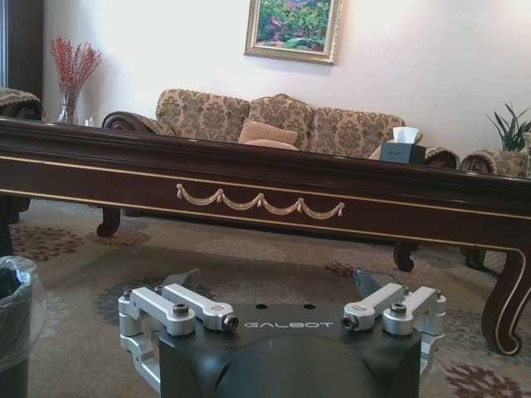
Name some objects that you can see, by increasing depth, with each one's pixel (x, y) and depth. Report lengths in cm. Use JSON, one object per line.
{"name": "dark tissue box", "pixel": [390, 152], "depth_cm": 123.2}
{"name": "upholstered armchair", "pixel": [13, 103], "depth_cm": 154.5}
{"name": "beige cushion", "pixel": [262, 143], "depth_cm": 216.5}
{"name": "beige cushion", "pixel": [251, 130], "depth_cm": 259.7}
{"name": "floral patterned sofa", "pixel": [179, 113], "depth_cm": 266.2}
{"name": "green potted plant", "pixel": [511, 132], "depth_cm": 268.7}
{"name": "red berry branch", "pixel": [74, 66], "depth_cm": 281.8}
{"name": "glass vase", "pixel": [68, 114], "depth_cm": 282.1}
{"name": "framed painting", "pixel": [294, 30], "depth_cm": 285.7}

